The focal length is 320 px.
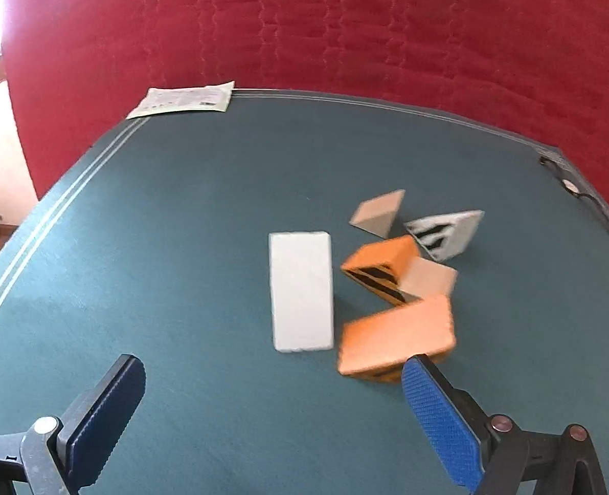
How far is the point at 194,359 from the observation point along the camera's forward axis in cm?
14.7

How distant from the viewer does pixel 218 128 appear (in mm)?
342

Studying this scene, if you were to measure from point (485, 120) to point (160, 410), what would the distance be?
0.611 m

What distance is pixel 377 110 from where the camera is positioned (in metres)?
0.419

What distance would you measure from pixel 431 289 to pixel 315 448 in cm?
9.9

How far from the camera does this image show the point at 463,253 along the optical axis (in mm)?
221

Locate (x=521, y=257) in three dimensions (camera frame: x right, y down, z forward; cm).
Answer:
(18.6, 0.5, 22.5)

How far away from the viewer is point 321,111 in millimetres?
396

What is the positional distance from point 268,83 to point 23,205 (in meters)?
1.451

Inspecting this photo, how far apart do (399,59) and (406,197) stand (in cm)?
31.4

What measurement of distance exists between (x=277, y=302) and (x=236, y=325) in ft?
0.096

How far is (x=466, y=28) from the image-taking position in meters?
0.375

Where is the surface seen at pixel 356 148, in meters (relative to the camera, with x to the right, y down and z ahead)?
(0.056, -0.105, 0.323)

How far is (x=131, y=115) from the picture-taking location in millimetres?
375

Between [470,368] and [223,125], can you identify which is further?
[223,125]

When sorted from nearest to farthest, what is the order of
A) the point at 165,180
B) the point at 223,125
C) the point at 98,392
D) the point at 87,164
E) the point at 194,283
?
1. the point at 98,392
2. the point at 194,283
3. the point at 165,180
4. the point at 87,164
5. the point at 223,125

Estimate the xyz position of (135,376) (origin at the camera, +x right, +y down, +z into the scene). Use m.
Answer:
(-0.057, 0.043, 0.090)

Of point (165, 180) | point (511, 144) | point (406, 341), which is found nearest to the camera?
point (406, 341)

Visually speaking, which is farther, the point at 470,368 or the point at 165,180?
the point at 165,180

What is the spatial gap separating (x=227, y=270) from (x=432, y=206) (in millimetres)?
181

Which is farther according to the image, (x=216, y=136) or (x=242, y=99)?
(x=242, y=99)

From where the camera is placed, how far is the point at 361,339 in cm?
15.4

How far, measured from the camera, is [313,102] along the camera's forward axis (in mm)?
422
